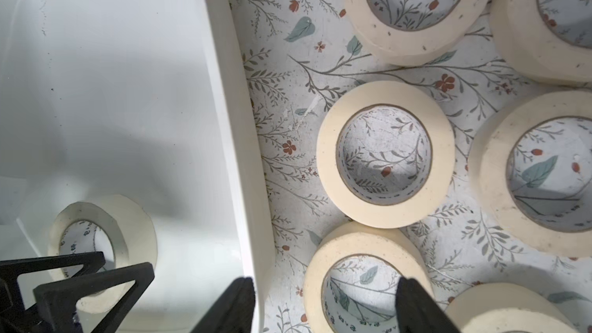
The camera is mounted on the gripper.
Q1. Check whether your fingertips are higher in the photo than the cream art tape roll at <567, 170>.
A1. no

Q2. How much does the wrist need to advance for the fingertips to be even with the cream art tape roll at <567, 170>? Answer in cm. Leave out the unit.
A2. 13.1

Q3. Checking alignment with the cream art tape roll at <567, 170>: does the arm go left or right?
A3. right

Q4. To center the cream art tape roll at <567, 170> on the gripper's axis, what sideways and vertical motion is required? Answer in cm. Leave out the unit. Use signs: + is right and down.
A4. (20.3, 3.3)

